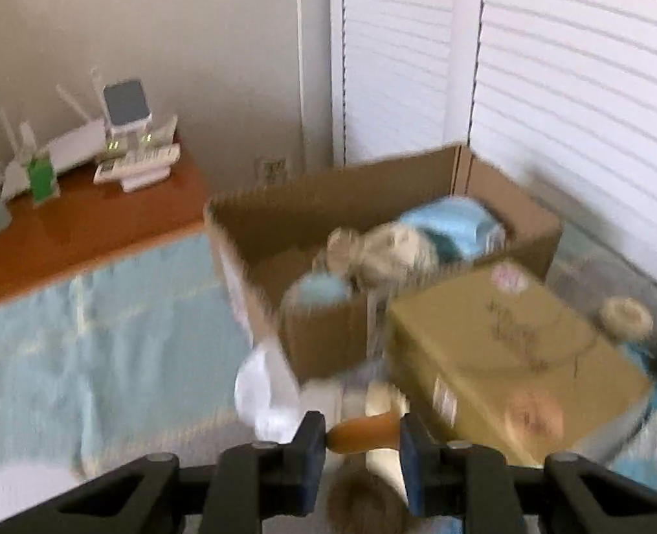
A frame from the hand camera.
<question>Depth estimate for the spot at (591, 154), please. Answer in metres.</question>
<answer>about 0.403 m</answer>
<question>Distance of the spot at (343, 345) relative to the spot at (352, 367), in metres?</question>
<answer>about 0.026 m</answer>
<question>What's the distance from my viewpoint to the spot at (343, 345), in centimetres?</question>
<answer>about 28.0 cm</answer>
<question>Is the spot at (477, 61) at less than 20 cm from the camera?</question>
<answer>nope</answer>
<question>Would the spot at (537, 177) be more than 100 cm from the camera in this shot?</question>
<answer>nope</answer>
